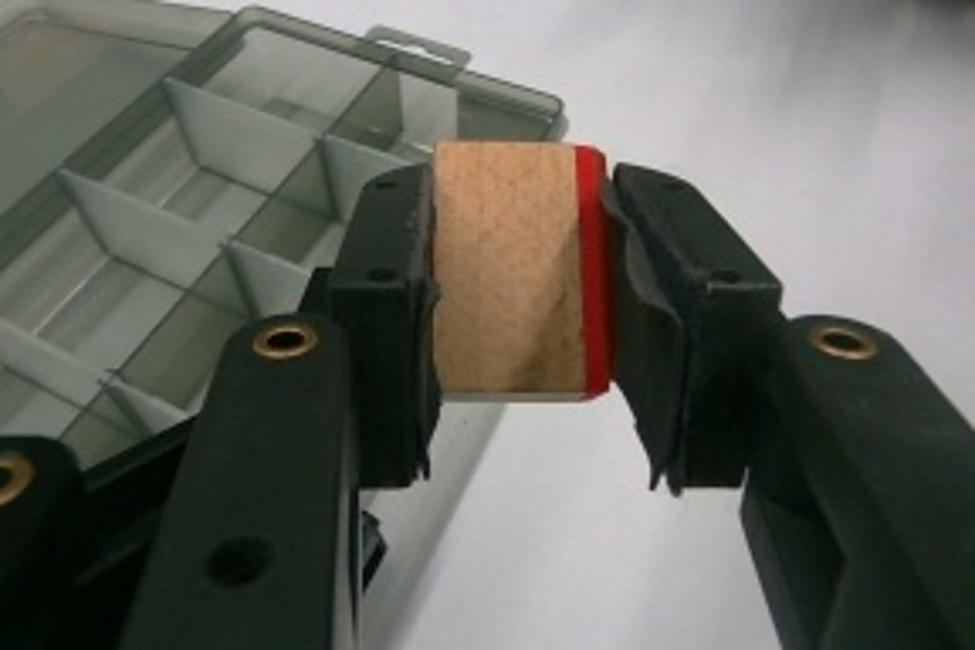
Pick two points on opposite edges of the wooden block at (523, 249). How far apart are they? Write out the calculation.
Actual size: about 3.3 cm
Edges: (523, 143), (523, 397)
Size in the image = 397 - 143 = 254 px
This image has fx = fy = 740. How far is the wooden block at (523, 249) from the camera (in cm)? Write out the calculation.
Distance from the camera = focal length * actual size / size in the image = 740 * 3.3 / 254 = 9.6 cm
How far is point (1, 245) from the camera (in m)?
0.215
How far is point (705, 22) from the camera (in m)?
0.343
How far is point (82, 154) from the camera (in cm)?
23.0
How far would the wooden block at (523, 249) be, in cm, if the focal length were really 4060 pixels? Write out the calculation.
Distance from the camera = focal length * actual size / size in the image = 4060 * 3.3 / 254 = 52.7 cm
